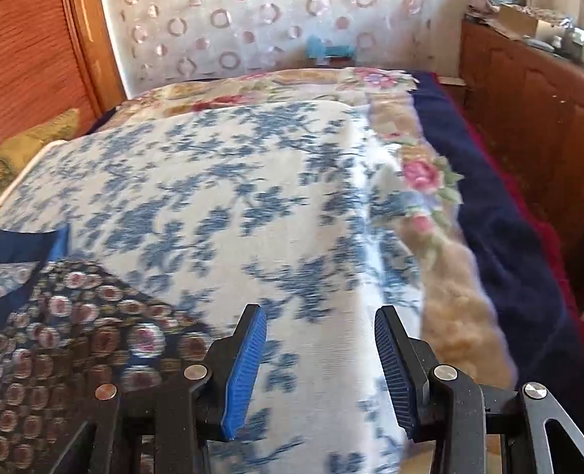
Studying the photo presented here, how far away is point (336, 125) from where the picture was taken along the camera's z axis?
0.34 meters

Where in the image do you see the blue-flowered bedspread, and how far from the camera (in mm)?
[231,193], 263 mm

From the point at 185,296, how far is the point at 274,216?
8.8cm

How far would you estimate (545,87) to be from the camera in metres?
0.98

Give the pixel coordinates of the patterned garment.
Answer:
[34, 345]

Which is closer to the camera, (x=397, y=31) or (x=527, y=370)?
(x=527, y=370)

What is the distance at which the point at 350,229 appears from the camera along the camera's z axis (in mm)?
219

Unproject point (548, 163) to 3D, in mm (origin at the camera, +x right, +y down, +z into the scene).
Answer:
(1118, -336, 1059)

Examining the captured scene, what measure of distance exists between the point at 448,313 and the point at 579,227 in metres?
0.99

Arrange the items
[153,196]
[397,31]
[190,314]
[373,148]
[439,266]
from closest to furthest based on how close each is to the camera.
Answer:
1. [190,314]
2. [153,196]
3. [373,148]
4. [439,266]
5. [397,31]

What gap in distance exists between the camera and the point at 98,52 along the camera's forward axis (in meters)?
1.77

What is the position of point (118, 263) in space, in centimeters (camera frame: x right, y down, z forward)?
(-13.2, 1.9, 21.9)

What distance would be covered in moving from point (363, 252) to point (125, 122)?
4.547 ft

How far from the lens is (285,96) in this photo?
1.20 meters

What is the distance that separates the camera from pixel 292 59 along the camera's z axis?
198.1 cm

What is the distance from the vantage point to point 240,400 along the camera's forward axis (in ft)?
0.25

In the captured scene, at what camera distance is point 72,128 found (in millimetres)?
514

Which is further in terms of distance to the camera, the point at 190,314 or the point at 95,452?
the point at 190,314

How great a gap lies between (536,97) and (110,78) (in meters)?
2.74
